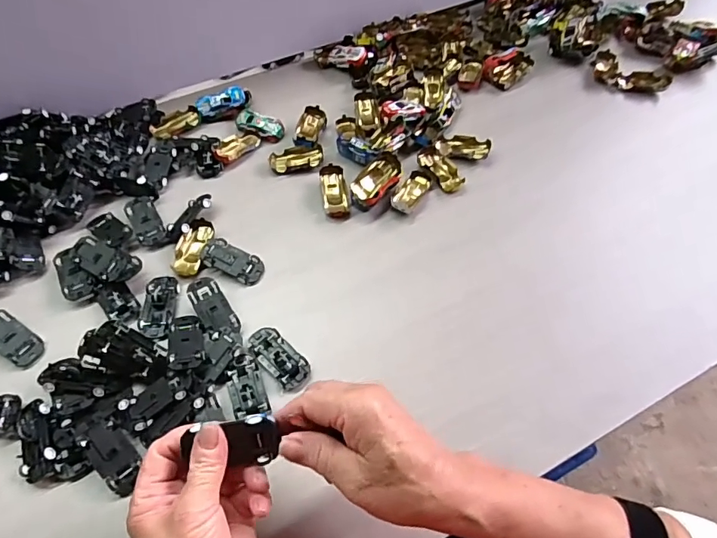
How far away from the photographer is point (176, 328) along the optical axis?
0.431 metres

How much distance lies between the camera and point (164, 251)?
48.2 cm

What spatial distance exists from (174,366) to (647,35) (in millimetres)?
748

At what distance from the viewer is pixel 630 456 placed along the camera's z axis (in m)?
1.077

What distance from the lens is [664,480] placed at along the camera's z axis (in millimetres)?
1059

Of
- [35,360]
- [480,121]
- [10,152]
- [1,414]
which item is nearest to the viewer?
[1,414]

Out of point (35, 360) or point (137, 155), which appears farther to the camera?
point (137, 155)

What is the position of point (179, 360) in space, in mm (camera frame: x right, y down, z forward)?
(-154, 78, 398)

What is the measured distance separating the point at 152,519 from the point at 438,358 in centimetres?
27.4

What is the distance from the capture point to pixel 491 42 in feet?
2.267

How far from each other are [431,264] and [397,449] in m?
0.257

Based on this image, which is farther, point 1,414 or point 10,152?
point 10,152

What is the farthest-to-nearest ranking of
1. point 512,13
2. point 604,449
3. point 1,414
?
point 604,449
point 512,13
point 1,414

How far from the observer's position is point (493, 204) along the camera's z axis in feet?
1.742

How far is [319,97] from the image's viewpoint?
0.639 metres

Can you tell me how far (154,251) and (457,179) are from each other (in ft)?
1.116

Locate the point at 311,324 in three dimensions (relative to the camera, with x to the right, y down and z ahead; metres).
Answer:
(-0.046, 0.053, 0.453)

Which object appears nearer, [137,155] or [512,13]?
[137,155]

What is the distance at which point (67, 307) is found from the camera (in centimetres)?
44.3

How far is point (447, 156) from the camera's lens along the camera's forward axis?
0.567m

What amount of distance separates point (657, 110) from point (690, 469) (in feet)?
2.851

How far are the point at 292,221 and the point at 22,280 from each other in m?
0.282

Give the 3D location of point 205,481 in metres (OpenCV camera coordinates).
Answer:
(-0.093, 0.128, 0.280)
